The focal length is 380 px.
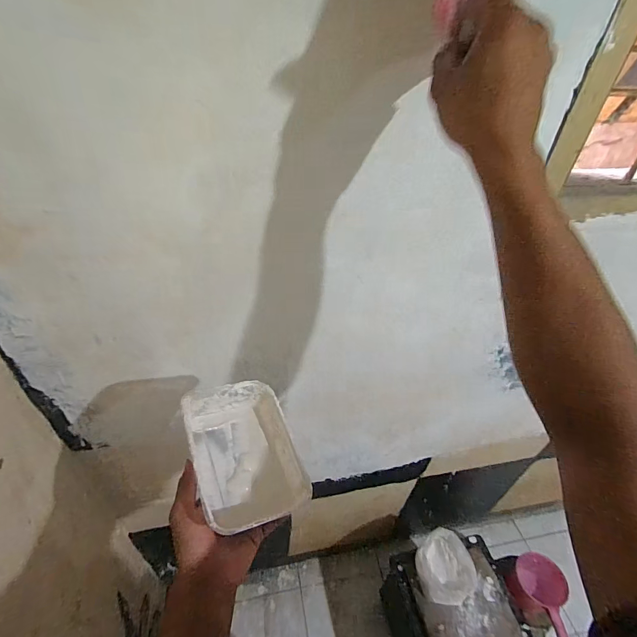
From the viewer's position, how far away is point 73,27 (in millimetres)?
323

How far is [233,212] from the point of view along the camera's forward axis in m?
0.45

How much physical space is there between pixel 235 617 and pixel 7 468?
3.354 ft

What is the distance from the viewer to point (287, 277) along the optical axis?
1.734ft

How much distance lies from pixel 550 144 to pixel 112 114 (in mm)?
504

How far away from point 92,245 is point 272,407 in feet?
0.94

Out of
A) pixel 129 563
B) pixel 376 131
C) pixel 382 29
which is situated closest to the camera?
pixel 382 29

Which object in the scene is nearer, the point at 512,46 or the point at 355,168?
the point at 512,46

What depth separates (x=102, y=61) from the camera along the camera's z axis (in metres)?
0.34

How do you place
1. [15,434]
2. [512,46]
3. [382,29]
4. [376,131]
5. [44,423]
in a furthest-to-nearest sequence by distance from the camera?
[44,423]
[15,434]
[376,131]
[382,29]
[512,46]

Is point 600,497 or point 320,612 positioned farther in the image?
point 320,612

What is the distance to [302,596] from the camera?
48.14 inches

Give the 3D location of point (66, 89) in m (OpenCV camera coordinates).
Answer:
(-0.229, -0.207, 0.345)

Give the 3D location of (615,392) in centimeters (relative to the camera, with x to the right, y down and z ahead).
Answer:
(21.8, 5.5, 28.0)

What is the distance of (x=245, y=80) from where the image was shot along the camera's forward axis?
377mm

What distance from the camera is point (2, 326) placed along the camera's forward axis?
18.94 inches

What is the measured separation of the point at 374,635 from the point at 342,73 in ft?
4.85

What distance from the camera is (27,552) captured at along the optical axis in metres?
0.50

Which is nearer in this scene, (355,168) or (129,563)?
(355,168)

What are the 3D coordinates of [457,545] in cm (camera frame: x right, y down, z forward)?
(37.8, 62.1, 101.3)

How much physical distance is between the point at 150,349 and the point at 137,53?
367mm

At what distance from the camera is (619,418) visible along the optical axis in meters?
0.28

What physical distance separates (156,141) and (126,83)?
52 mm
